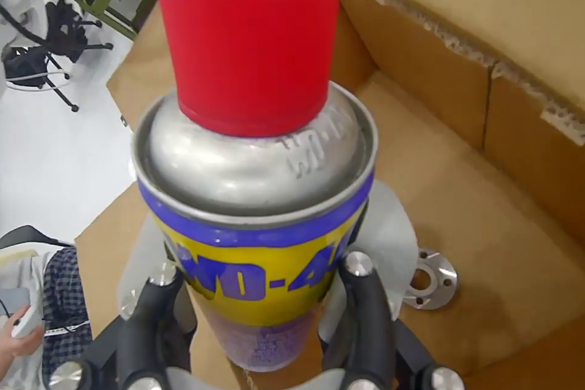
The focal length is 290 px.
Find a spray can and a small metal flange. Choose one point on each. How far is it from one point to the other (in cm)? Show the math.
Spray can: at (251, 194), depth ≈ 6.6 cm
Small metal flange: at (428, 280), depth ≈ 26.3 cm
Gap across the image ≈ 16.9 cm
Depth gap = 26.3 - 6.6 = 19.7 cm
Straight-line distance = √(gap across the image² + depth gap²) = √(16.9² + 19.7²) = 26.0 cm
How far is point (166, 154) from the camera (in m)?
0.072
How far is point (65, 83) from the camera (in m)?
2.303
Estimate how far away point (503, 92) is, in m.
0.141
